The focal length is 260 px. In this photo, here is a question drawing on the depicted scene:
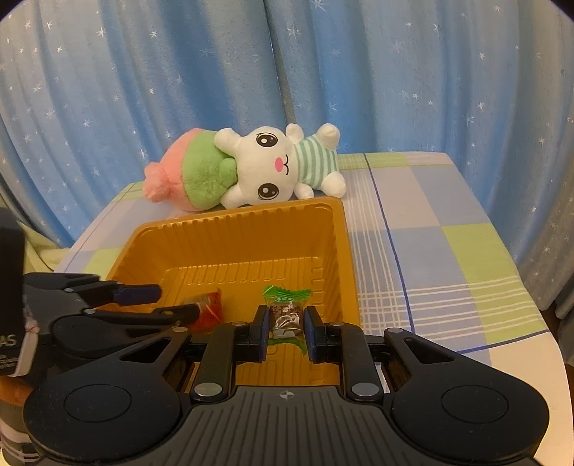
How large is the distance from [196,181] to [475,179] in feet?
2.271

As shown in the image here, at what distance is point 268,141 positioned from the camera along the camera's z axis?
357mm

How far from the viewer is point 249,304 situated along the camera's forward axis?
0.947 feet

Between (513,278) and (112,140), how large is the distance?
918mm

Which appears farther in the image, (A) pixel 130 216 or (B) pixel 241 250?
(A) pixel 130 216

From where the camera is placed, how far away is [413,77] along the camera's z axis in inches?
15.93

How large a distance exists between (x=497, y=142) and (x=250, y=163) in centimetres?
62.7

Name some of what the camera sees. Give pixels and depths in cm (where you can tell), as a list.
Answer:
- dark box (11, 305)
- green-wrapped candy (285, 315): 13.8 cm
- checked table (431, 251): 28.9 cm

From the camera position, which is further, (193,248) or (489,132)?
(489,132)

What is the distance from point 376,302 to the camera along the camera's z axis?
260 millimetres

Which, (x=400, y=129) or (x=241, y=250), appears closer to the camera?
(x=241, y=250)

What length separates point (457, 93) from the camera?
448mm

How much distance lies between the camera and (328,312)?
0.802 ft

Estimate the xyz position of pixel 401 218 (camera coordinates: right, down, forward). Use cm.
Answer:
(15.8, -4.2, 34.0)

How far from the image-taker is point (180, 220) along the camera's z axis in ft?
1.047

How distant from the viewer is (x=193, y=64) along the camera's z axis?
19.96 inches

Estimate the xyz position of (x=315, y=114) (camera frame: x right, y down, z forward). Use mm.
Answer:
(64, -288, 521)

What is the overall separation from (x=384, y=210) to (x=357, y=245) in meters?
0.080
